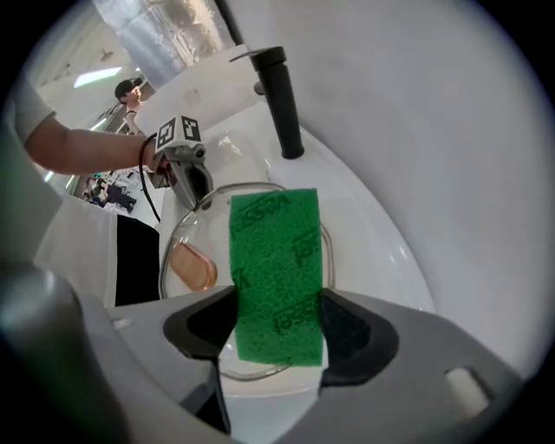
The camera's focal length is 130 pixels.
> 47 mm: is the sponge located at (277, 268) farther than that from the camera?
Yes
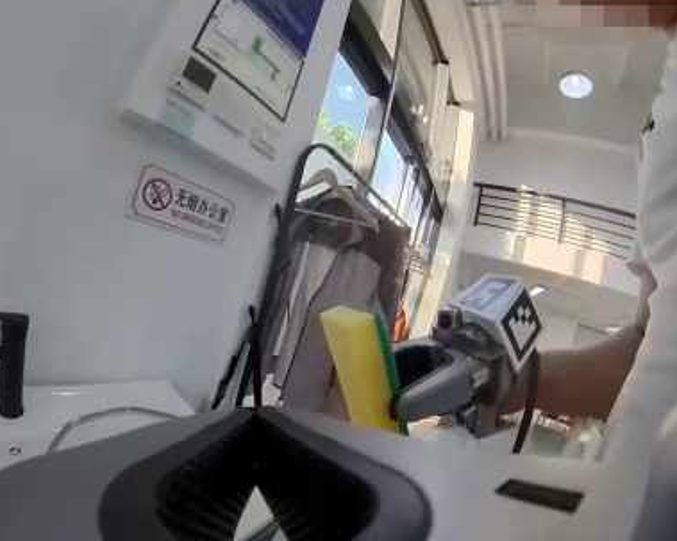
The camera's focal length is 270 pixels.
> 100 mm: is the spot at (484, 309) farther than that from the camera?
Yes
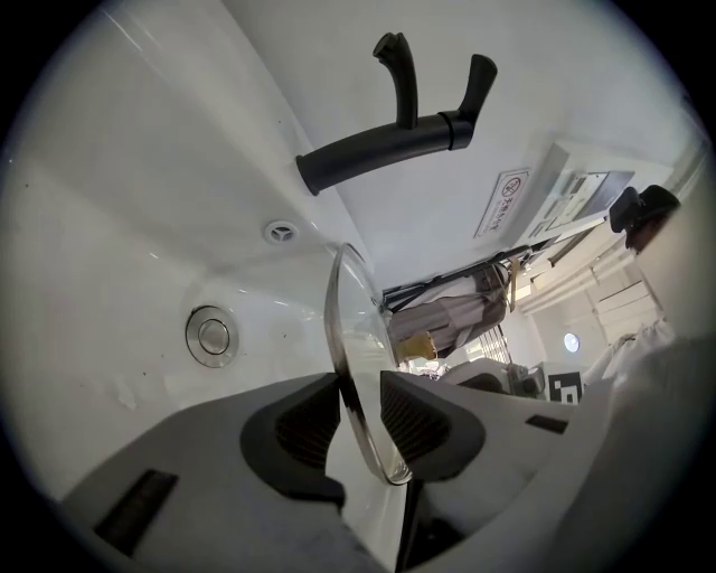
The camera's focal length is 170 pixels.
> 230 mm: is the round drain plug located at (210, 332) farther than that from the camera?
No
